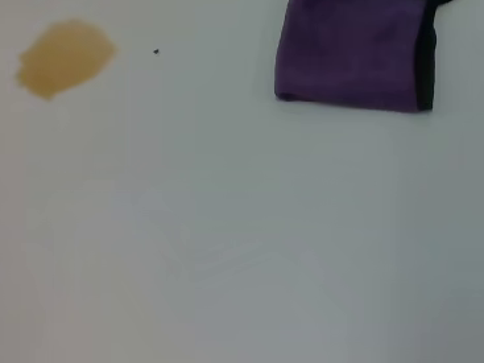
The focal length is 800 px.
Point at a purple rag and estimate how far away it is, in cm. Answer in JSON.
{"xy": [352, 57], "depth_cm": 58.0}
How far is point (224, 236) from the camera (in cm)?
51.8
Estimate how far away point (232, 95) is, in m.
0.576
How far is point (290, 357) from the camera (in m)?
0.477
